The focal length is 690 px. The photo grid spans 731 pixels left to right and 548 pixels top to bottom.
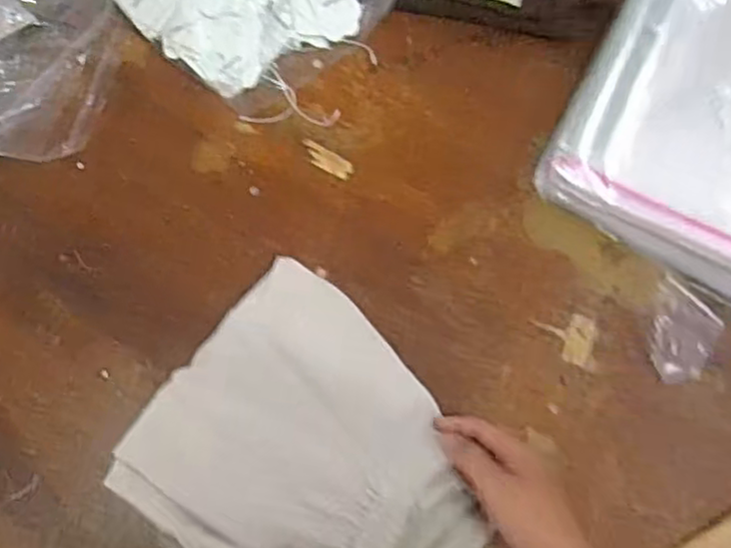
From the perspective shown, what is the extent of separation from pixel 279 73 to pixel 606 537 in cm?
50.6

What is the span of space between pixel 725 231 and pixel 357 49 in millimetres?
377

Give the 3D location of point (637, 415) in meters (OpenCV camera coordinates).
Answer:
(0.224, 0.119, 0.681)

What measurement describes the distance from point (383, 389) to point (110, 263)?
0.273 meters

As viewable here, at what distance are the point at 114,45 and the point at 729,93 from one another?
0.595 m

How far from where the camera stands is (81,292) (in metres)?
0.603

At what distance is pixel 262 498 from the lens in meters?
0.579

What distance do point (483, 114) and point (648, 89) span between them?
0.143m

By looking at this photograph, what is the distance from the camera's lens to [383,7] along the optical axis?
70.8cm

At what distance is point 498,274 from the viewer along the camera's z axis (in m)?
0.686

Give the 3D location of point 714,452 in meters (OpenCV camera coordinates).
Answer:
(0.283, 0.147, 0.685)

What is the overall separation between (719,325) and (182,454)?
19.42 inches

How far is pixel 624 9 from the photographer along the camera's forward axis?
0.763m

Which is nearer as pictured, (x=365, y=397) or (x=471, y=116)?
(x=365, y=397)

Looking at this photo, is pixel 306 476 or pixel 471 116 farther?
pixel 471 116

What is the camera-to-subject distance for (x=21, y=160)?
1.990 ft

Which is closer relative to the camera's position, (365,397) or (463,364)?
(365,397)

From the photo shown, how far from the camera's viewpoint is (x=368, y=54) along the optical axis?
0.722m

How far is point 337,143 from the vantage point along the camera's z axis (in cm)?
69.3

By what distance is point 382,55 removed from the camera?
724 mm

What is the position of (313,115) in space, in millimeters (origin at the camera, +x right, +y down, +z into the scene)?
(-57, -164, 695)
